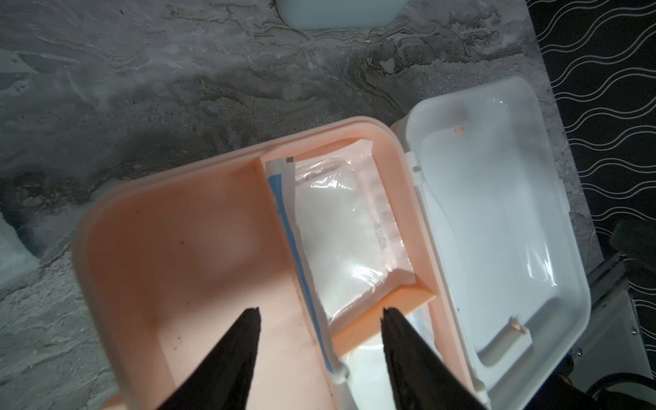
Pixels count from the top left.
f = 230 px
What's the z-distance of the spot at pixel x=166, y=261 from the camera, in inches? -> 4.6 in.
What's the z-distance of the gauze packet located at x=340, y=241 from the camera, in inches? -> 5.6 in.
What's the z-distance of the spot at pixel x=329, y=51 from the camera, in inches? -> 10.4 in.
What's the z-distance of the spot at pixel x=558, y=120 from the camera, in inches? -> 15.0 in.
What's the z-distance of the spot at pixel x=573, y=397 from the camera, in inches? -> 10.5 in.
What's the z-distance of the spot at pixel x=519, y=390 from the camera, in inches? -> 6.8 in.
